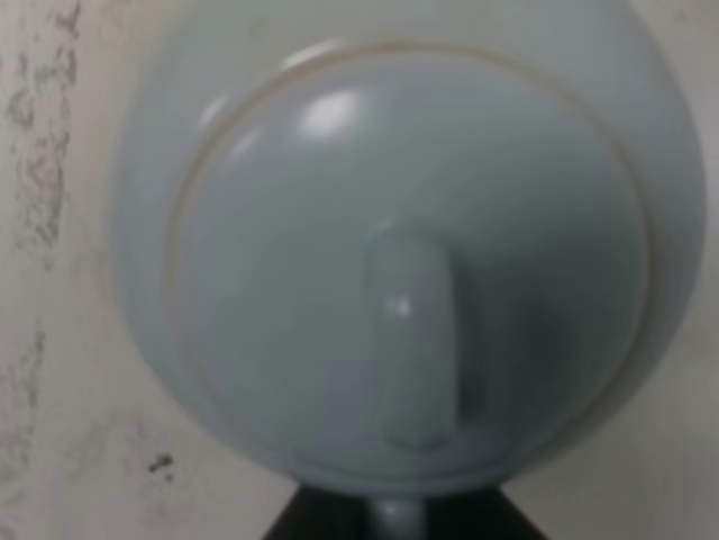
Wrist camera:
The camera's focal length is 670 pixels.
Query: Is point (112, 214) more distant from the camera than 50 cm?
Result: No.
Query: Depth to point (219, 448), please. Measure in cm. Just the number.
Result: 25
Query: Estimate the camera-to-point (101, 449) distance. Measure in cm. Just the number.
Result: 24
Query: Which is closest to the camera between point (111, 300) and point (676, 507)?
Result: point (111, 300)
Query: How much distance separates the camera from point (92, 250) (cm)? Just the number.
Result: 23
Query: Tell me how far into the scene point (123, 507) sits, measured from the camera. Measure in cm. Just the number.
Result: 25
